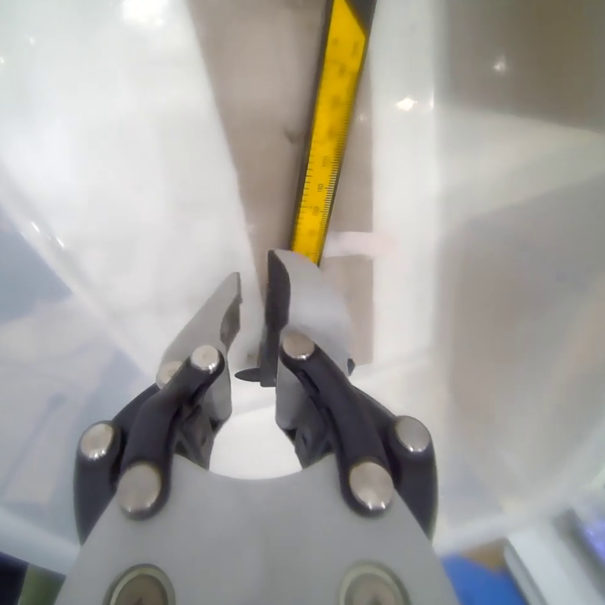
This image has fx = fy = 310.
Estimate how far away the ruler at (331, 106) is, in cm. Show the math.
Physical span ~ 1.5 cm
Edge pixels: (312, 103), (353, 110)
Apparent span = sqrt((353 - 312)**2 + (110 - 103)**2) = 42 px
Depth = focal length * physical span / apparent span = 310 * 1.5 / 42 = 11.1 cm
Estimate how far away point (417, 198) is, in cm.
14.0
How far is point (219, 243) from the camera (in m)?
0.14
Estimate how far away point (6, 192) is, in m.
0.12
